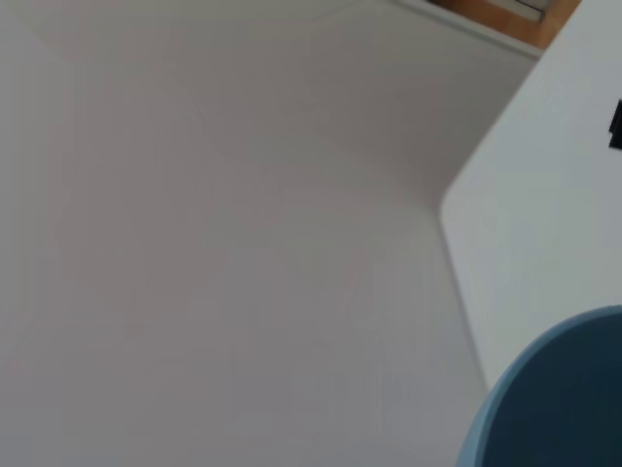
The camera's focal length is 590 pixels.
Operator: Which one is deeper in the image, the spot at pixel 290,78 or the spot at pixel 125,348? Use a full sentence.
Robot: Of the spot at pixel 125,348 and the spot at pixel 290,78, the one farther from the camera is the spot at pixel 290,78.
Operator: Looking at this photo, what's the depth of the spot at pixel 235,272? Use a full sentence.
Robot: The photo places the spot at pixel 235,272 at a depth of 54.5 cm.
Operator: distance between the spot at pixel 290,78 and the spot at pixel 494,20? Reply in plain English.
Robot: Straight-line distance, the spot at pixel 290,78 to the spot at pixel 494,20: 127.9 cm.
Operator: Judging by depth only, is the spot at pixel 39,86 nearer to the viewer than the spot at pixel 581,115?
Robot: no
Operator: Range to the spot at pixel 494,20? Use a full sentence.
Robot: The estimated depth of the spot at pixel 494,20 from the camera is 186.1 cm.
